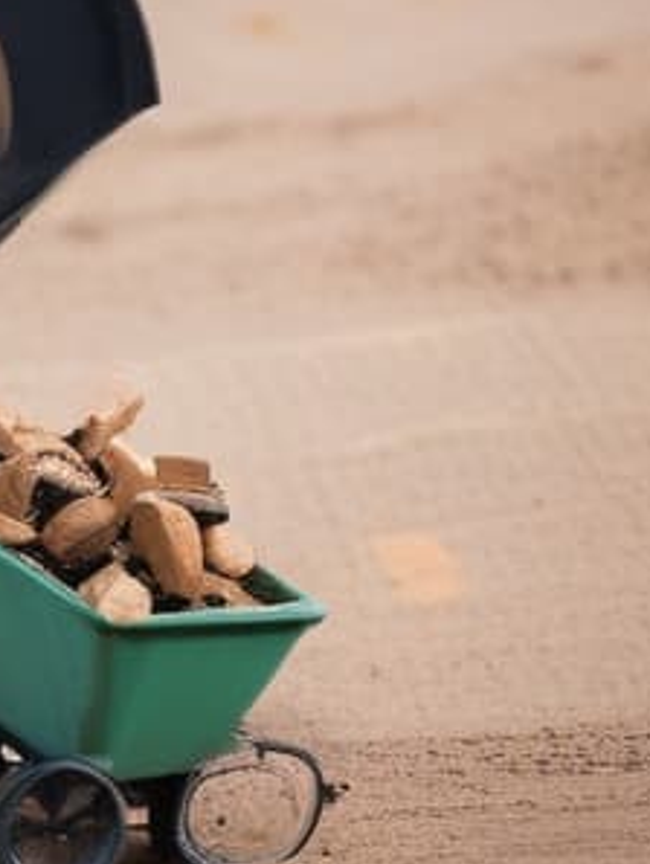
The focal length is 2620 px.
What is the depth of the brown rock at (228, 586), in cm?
360.7
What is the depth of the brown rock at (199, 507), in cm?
367.8
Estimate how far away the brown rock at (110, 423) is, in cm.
385.2
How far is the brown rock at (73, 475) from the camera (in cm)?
365.6
